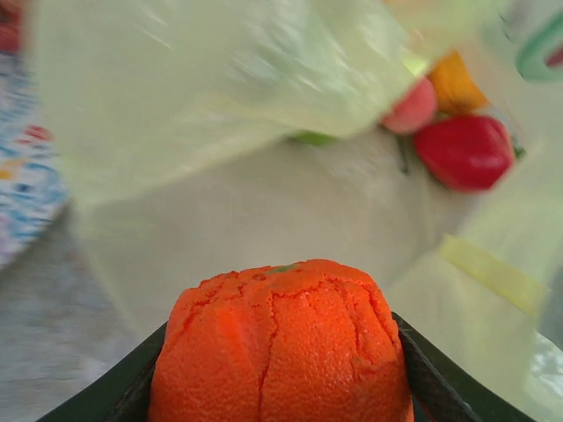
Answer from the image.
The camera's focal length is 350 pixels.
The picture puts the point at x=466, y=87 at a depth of 24.8 cm.
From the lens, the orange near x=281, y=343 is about 6.1 cm away.
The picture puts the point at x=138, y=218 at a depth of 18.5 cm.
